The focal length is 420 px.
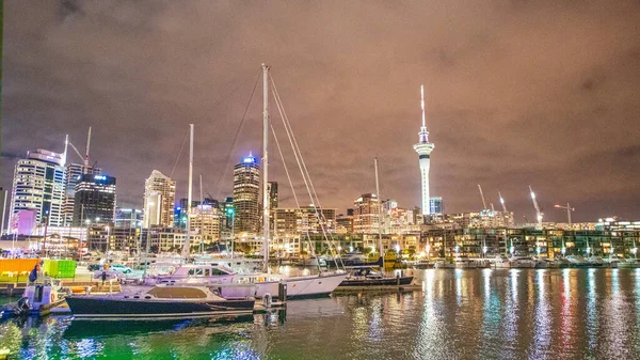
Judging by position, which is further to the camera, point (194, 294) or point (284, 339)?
point (194, 294)

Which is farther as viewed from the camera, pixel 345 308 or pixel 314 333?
pixel 345 308

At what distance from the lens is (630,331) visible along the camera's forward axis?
29.3 metres

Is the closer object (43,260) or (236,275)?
(236,275)

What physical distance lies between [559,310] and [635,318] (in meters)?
5.83

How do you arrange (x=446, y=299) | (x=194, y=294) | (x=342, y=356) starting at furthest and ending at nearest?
1. (x=446, y=299)
2. (x=194, y=294)
3. (x=342, y=356)

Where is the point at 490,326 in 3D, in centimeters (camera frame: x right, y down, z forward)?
(1265, 1087, 3109)

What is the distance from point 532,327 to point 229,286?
24.5m

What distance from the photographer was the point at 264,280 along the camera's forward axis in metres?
39.0

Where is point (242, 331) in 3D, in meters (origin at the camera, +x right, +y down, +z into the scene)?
(-5.30, 10.39, 28.67)

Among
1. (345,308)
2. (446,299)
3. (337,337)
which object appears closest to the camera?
(337,337)

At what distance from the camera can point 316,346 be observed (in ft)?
81.1

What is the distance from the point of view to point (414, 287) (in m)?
56.8

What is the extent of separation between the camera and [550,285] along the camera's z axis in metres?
65.5

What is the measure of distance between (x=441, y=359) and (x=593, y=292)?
148 feet

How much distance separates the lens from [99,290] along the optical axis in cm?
3625

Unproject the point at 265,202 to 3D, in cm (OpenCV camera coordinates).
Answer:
(-529, 216, 4025)

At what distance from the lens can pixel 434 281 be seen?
75.4 m

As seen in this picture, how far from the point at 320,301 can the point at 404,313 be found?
9448 millimetres

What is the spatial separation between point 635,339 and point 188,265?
1349 inches

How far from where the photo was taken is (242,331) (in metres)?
28.7

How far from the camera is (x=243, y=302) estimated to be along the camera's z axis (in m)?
33.4

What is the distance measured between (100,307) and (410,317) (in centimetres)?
2386
